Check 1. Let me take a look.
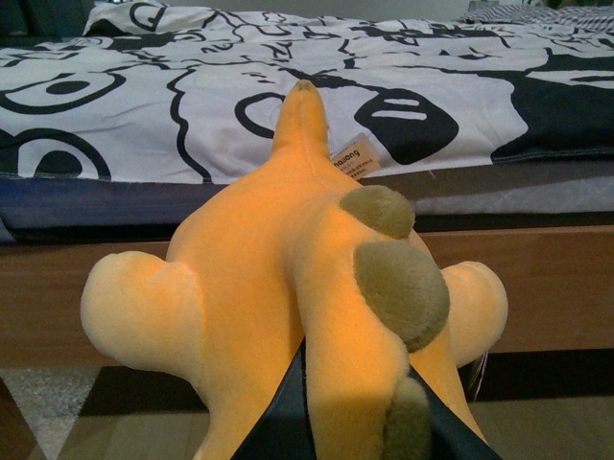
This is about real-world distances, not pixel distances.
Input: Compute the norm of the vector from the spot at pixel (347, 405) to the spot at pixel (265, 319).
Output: 5cm
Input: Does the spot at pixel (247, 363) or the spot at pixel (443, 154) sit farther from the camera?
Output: the spot at pixel (443, 154)
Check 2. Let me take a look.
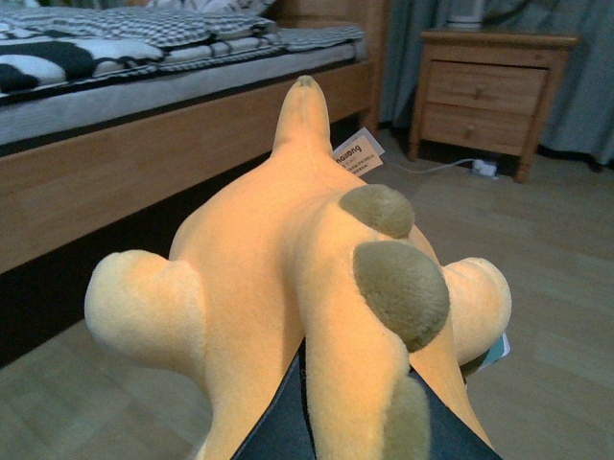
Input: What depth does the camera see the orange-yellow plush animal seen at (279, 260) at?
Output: 12cm
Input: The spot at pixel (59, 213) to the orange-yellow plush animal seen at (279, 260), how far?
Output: 68cm
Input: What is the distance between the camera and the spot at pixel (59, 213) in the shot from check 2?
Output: 65cm
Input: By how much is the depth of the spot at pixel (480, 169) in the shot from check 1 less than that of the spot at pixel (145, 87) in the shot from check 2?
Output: 43cm
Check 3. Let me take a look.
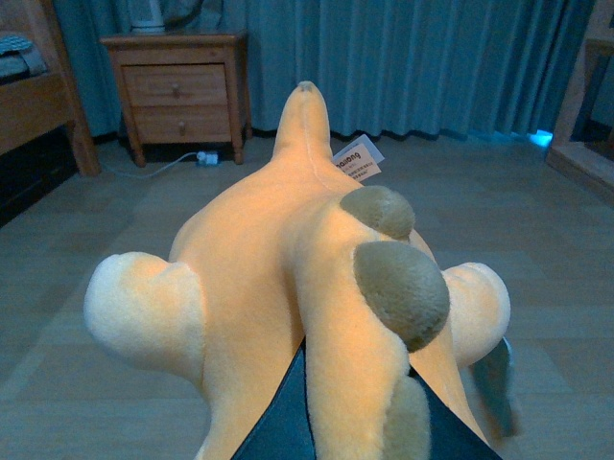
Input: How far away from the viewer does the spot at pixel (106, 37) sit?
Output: 137cm
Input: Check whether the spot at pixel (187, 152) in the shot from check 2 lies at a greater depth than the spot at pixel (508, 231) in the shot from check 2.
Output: nope
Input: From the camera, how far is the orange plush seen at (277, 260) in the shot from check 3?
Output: 12cm
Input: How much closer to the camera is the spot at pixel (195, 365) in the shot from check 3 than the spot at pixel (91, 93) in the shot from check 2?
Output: 52cm
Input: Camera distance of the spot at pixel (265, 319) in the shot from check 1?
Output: 11cm
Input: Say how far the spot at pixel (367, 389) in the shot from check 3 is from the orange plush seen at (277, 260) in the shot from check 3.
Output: 6cm
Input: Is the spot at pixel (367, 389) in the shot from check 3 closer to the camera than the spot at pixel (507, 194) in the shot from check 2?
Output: yep
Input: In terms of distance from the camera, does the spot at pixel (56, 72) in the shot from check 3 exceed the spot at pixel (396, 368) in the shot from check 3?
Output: yep
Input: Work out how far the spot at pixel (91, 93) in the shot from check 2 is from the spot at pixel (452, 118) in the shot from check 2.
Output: 145cm
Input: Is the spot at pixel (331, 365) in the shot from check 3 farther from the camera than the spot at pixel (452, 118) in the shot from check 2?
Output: nope
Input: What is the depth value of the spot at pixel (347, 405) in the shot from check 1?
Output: 6cm
